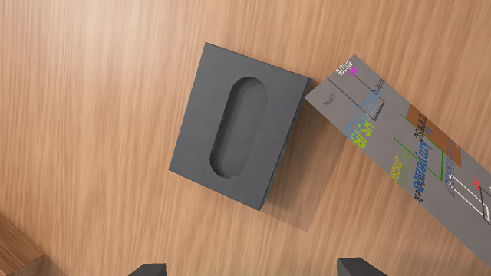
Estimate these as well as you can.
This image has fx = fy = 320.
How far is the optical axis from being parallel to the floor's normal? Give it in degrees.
19 degrees
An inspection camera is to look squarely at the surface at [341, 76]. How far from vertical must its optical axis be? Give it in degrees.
68 degrees
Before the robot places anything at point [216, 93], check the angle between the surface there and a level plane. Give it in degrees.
0 degrees
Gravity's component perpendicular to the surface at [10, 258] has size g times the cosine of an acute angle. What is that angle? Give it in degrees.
90 degrees
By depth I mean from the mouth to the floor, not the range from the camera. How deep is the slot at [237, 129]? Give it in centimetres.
0.3 cm
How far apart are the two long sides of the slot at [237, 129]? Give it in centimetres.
1.6 cm
